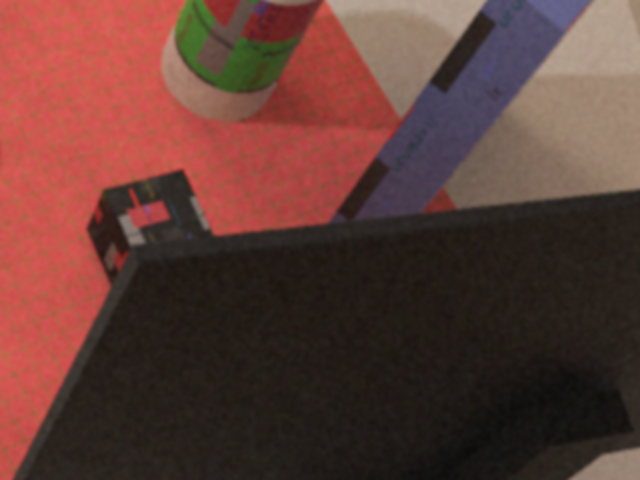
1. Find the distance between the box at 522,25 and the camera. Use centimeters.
~97.8 cm.
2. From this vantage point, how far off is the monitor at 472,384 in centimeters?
~82.4 cm.
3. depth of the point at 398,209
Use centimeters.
~116.5 cm.
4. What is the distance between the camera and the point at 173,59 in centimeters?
~121.8 cm.
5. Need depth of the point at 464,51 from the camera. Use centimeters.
~102.2 cm.
